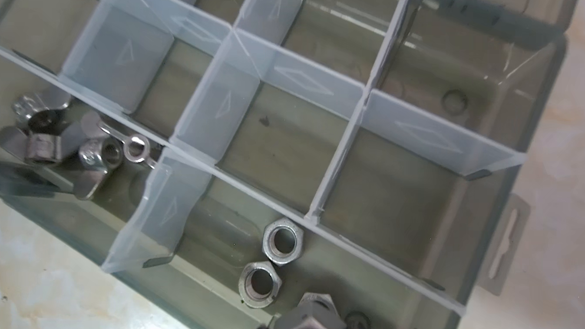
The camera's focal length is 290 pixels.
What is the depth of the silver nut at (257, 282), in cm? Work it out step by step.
True size ≈ 2.5 cm
Edges: (246, 265), (270, 303)
Size in pixels = sqrt((270 - 246)^2 + (303 - 265)^2) = 45 px
Depth = focal length * true size / size in pixels = 290 * 2.5 / 45 = 16.1 cm
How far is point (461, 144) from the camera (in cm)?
13.8
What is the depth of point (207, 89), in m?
0.145
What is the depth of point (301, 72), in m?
0.152
